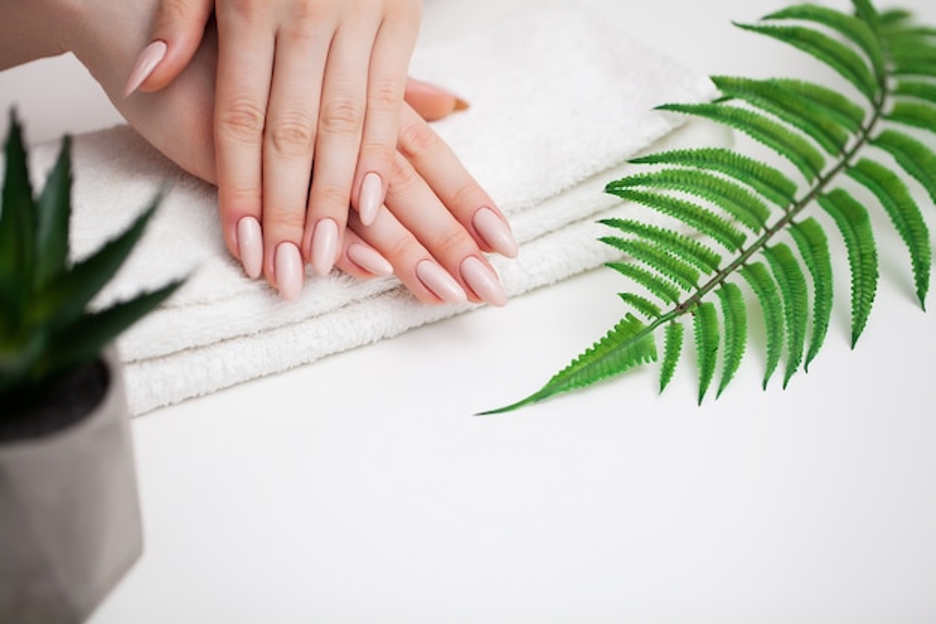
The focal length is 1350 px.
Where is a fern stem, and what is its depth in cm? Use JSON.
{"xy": [785, 219], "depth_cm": 42.3}
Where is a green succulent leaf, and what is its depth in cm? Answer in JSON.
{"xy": [54, 220], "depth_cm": 32.1}
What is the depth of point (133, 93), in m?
0.444
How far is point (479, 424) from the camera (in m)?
0.405
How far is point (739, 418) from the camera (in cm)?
41.0
